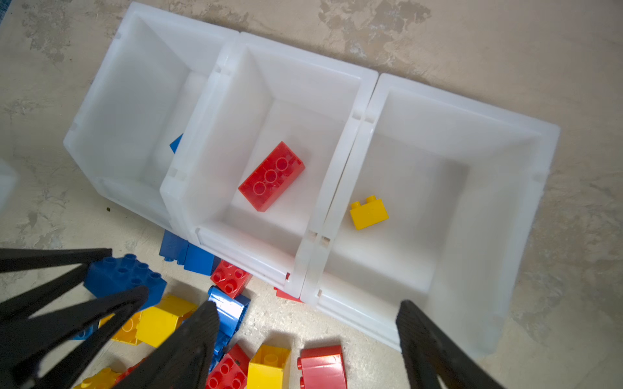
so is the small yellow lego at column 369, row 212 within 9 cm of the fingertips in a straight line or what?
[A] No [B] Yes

A

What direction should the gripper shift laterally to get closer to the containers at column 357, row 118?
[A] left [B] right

B

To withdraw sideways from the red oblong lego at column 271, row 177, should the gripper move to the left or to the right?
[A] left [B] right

B

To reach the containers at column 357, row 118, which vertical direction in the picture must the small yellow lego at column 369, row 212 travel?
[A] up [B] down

A

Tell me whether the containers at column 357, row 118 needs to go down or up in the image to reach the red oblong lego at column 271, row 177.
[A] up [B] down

B

